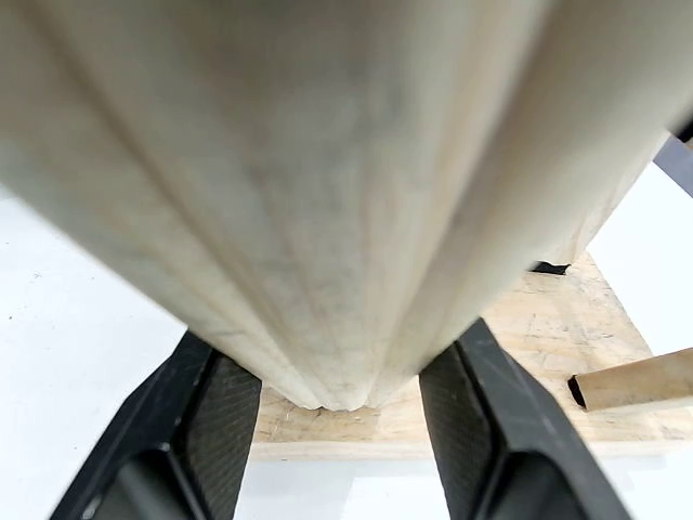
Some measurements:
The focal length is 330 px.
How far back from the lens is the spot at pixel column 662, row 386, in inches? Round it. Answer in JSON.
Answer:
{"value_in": 5}
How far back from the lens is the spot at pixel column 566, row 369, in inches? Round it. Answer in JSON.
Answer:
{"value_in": 6}
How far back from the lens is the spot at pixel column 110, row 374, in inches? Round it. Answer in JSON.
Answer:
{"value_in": 6}
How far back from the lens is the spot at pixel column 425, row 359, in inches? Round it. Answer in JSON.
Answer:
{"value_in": 3}
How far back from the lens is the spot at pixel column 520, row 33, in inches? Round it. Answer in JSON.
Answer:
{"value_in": 1}
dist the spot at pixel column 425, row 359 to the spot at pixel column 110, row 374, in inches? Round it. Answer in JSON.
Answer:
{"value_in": 6}
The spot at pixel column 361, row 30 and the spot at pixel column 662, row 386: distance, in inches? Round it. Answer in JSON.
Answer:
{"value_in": 7}
